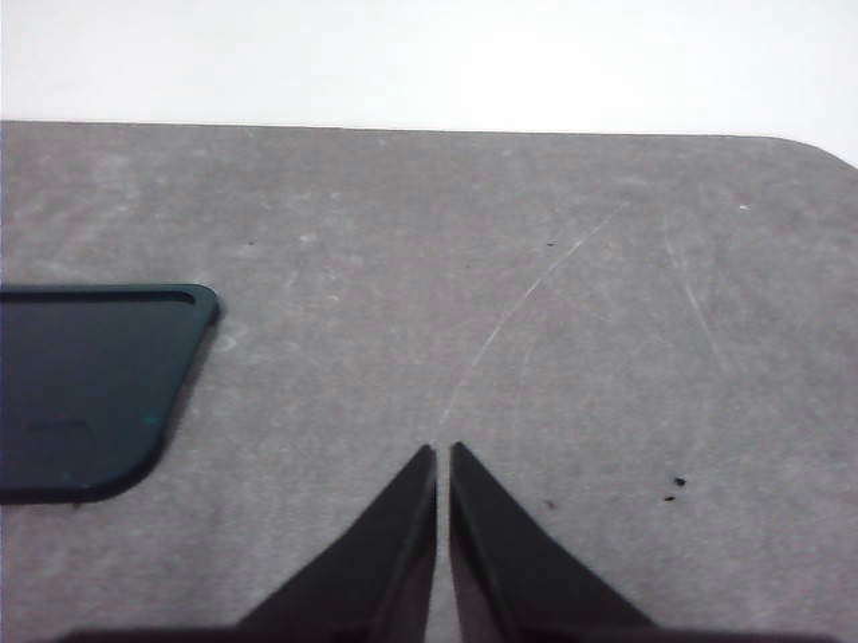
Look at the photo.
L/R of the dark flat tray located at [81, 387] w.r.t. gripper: Left.
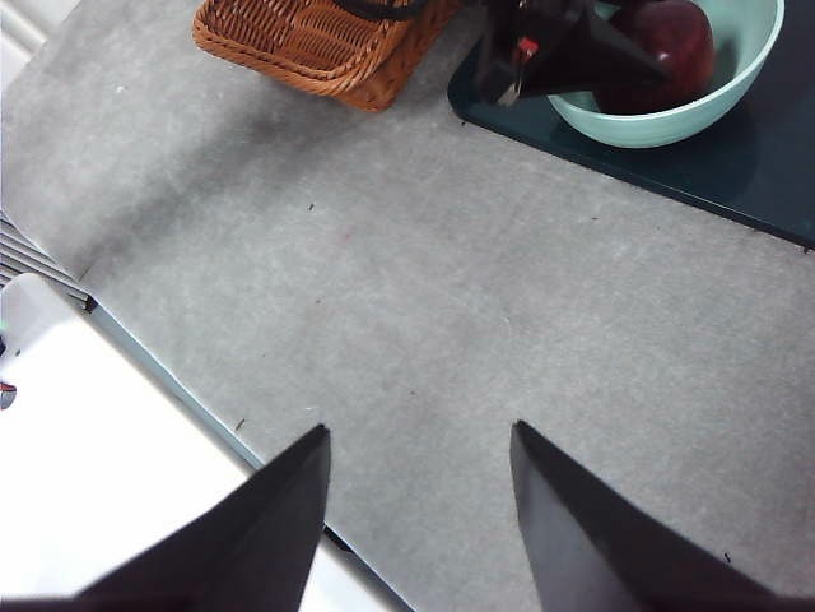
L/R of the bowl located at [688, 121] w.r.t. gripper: Right.
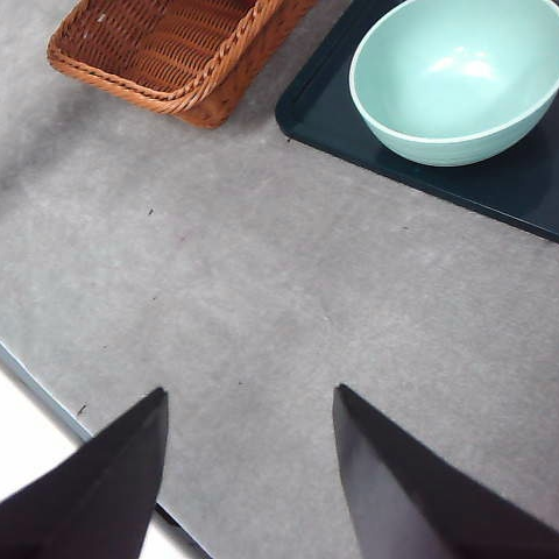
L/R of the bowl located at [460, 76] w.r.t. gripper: Right.
